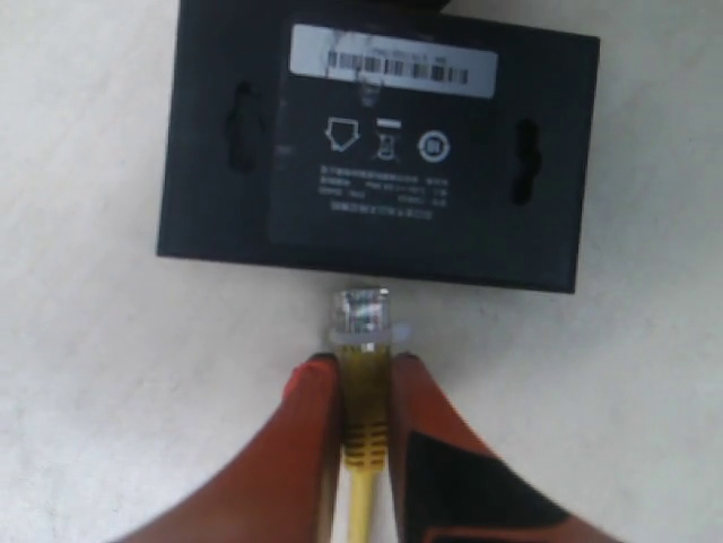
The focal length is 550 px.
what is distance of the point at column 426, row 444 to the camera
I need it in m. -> 0.082 m.
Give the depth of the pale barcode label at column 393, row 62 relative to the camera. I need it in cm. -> 10.2 cm.
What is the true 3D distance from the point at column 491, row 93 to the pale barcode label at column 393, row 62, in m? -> 0.019 m.
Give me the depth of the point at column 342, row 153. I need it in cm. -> 10.2 cm.
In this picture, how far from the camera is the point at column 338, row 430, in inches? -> 4.2 in.
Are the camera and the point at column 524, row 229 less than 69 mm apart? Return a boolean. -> False
